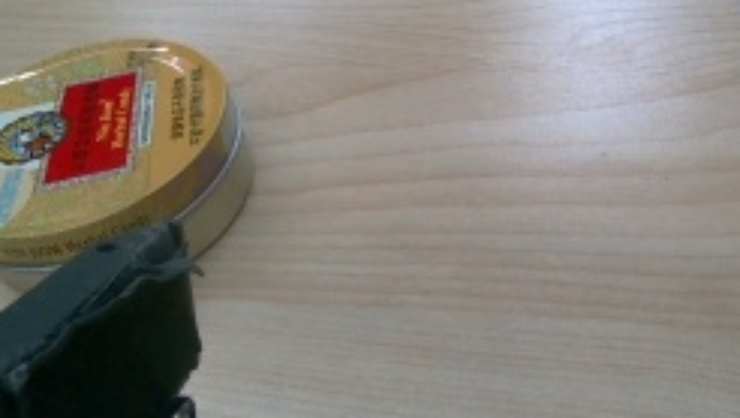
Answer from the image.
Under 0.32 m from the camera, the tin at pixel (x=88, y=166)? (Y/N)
Y
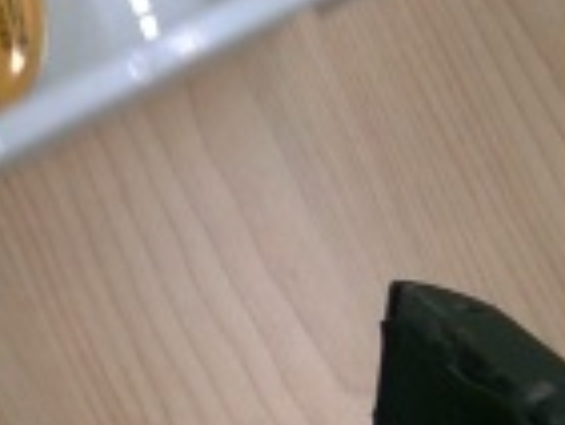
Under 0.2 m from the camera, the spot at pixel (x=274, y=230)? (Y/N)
N
